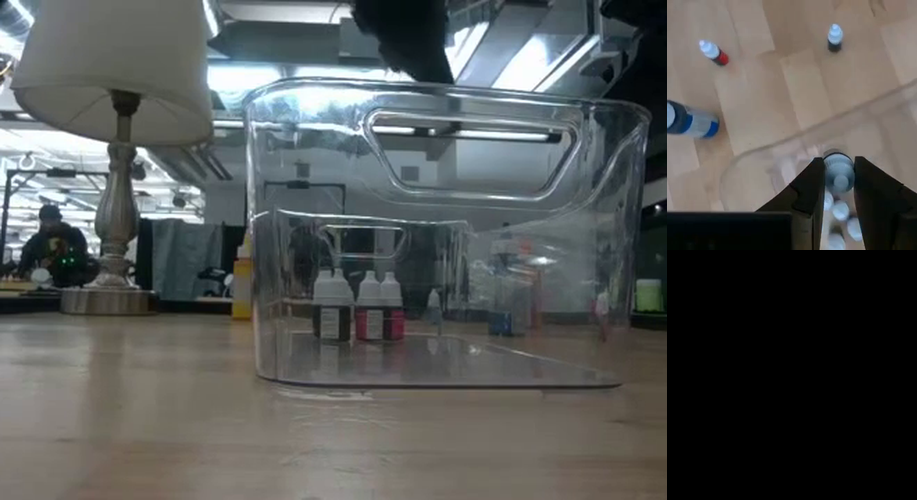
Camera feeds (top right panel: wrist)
1. How far would I have to move to get from the pale cap at (838, 164) to point (804, 78) in a straight line?
(1) 54 cm
(2) 11 cm
(3) 25 cm
(4) 5 cm
(3) 25 cm
2. Depth estimate for the pale cap at (838, 164), please.
(1) 18 cm
(2) 10 cm
(2) 10 cm
3. Give me the range from the camera to point (697, 179).
(1) 49 cm
(2) 34 cm
(3) 71 cm
(4) 102 cm
(2) 34 cm
4. What's the as-the-crow-flies distance from point (863, 203) to point (834, 167)?
(1) 11 cm
(2) 5 cm
(3) 1 cm
(4) 3 cm
(4) 3 cm
5. How far apart are point (736, 112) and point (774, 146) in real space, point to point?
(1) 30 cm
(2) 12 cm
(3) 8 cm
(4) 19 cm
(3) 8 cm
6. which is nearer, point (863, 203) or point (774, 146)
(1) point (774, 146)
(2) point (863, 203)
(2) point (863, 203)
